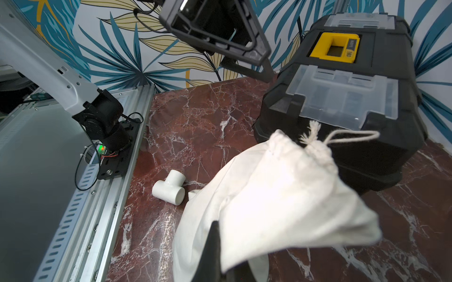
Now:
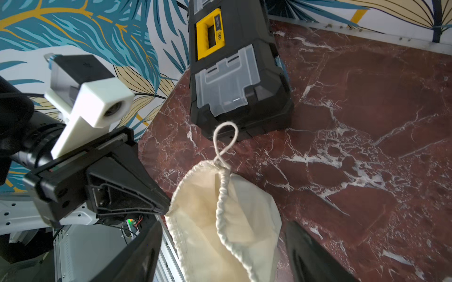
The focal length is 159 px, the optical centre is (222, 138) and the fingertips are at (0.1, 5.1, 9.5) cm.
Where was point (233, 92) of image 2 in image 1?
[347, 107]
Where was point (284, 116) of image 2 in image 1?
[380, 186]
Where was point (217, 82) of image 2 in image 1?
[329, 86]
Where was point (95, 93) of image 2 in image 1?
out of view
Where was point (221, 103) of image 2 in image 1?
[324, 107]
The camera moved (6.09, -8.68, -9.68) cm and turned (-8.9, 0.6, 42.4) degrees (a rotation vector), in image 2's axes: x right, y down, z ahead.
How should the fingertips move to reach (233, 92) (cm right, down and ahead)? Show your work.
In image 1: (347, 107)
Lens distortion: small
With the camera's turn undone = (347, 107) rotated by (8.9, -0.6, -42.4) degrees = (288, -1)
Disparity in y = -1 − 92 = -93 px
Pixels from centre = -1 − 138 = -139 px
Depth = (focal length × move down − pixels from centre × move ahead) / disparity = (159 × (-8.68) − (-139) × (-9.68)) / (-93) = (-1380.12 − 1345.52) / (-93) = -2725.64 / (-93) = 29.3 cm
Right of the camera ≈ 2.1 cm
Down from the camera ≈ -7.9 cm
Offset = (right, down, depth) − fingertips = (2.1, -7.9, 29.3) − (0.1, 5.1, 9.5) = (2.0, -13.0, 19.8) cm
Would the fingertips close on that exact spot? no
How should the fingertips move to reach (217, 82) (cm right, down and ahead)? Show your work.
In image 1: (329, 86)
Lens distortion: small
With the camera's turn undone = (329, 86) rotated by (8.9, -0.6, -42.4) degrees = (259, -6)
Disparity in y = -6 − 82 = -88 px
Pixels from centre = -6 − 138 = -144 px
Depth = (focal length × move down − pixels from centre × move ahead) / disparity = (159 × (-8.68) − (-144) × (-9.68)) / (-88) = (-1380.12 − 1393.92) / (-88) = -2774.04 / (-88) = 31.5 cm
Right of the camera ≈ -0.9 cm
Down from the camera ≈ -10.3 cm
Offset = (right, down, depth) − fingertips = (-0.9, -10.3, 31.5) − (0.1, 5.1, 9.5) = (-1.0, -15.4, 22.0) cm
Would the fingertips close on that exact spot? no
